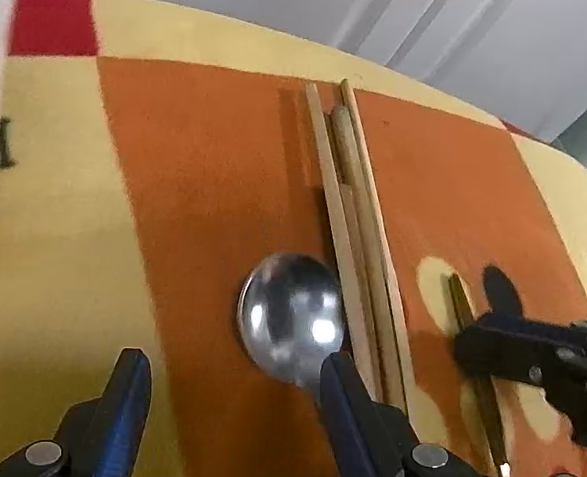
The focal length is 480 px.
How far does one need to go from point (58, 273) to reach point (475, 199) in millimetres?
211

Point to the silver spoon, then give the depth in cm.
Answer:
(293, 317), 14.9 cm

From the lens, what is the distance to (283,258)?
0.519 feet

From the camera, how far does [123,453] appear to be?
0.08 metres

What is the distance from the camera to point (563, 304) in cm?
24.9

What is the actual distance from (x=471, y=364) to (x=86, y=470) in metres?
0.16

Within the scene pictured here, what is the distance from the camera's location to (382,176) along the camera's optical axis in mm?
226

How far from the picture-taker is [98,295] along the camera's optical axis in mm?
141

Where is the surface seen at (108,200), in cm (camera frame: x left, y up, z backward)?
(6.4, 1.3, -15.8)

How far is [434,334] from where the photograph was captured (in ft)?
0.63

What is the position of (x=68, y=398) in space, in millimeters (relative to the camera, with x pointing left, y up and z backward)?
(63, -46, -122)

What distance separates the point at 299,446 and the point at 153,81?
0.16 metres

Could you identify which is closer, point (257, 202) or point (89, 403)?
point (89, 403)

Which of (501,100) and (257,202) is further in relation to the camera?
(501,100)

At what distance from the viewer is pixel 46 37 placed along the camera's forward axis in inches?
7.20

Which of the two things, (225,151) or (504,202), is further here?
(504,202)

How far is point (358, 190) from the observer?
0.671 feet

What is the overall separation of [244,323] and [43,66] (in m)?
0.14
